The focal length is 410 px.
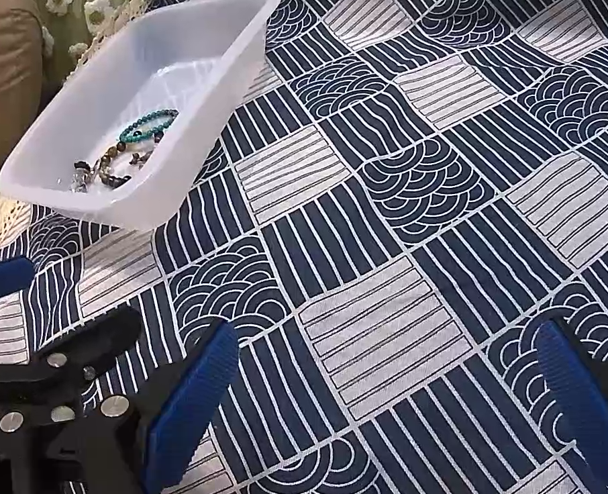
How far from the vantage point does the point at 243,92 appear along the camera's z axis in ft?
1.20

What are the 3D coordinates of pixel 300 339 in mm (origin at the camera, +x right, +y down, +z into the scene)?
(-3, 52, 230)

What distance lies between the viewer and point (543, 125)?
0.877ft

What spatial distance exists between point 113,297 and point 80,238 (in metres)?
0.08

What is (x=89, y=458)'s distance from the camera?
0.215 ft

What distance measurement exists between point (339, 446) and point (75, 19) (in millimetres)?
509

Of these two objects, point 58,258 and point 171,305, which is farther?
point 58,258

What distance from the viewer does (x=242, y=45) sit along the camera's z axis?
30.1 centimetres

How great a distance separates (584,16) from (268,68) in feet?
1.06

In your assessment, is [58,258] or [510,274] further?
[58,258]

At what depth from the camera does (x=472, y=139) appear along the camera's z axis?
276 mm

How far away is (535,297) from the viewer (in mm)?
203

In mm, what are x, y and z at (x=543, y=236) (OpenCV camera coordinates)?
(144, -4, 221)

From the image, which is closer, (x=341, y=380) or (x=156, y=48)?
(x=341, y=380)

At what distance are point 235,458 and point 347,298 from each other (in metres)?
0.11

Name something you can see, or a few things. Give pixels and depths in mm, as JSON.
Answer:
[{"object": "tray", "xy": [72, 176], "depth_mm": 367}]

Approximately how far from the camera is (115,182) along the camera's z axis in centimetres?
34.0

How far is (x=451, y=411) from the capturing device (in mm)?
188
